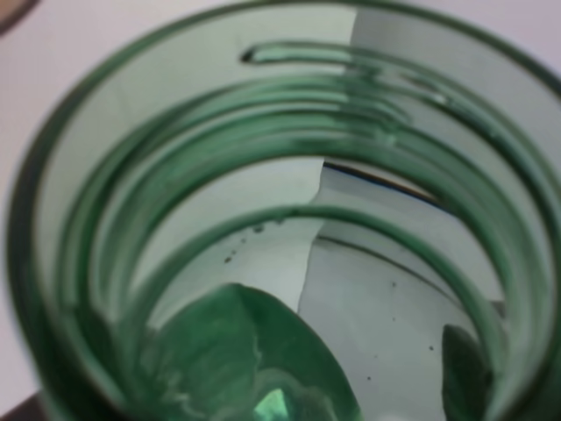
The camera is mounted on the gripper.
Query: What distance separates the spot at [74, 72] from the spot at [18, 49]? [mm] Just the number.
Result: 25
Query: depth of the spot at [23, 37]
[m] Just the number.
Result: 0.205
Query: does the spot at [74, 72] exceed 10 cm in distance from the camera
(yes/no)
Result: yes
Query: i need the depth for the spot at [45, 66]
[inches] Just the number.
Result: 8.5
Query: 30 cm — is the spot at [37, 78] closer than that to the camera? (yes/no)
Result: yes
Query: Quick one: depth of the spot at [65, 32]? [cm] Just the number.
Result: 21.9
